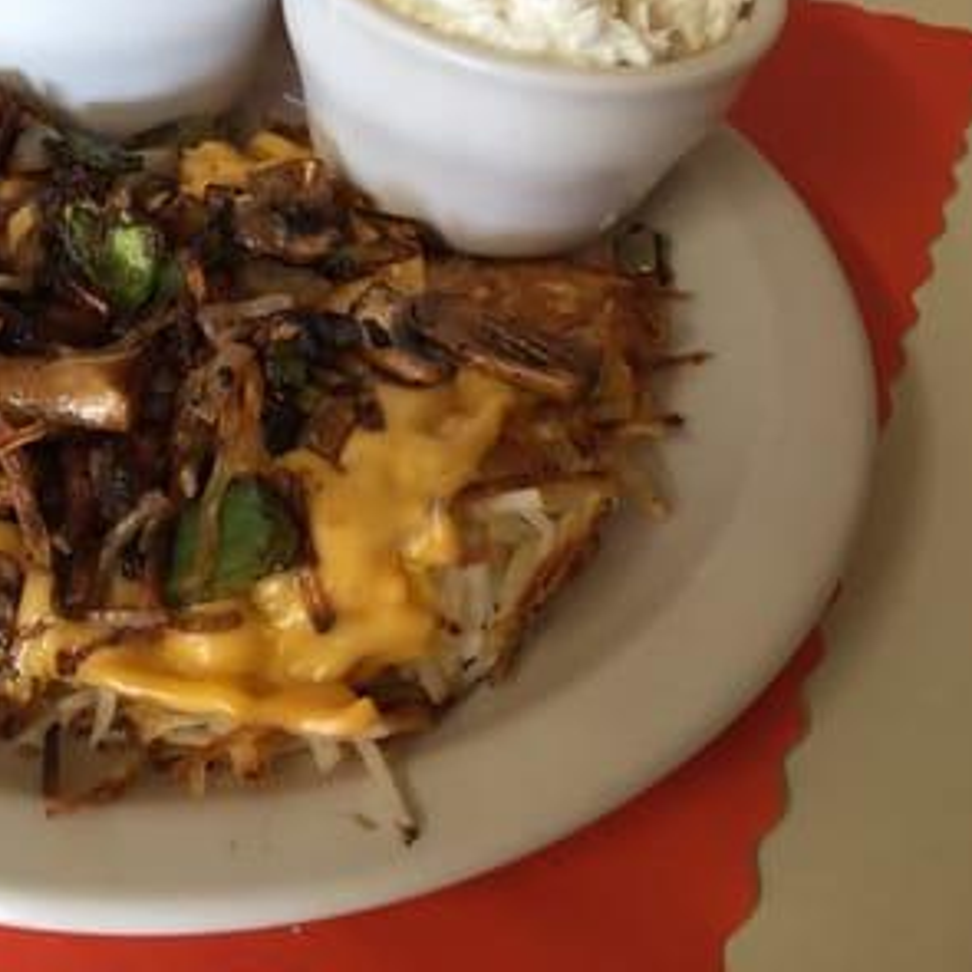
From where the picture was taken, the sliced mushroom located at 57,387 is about 49 cm away.
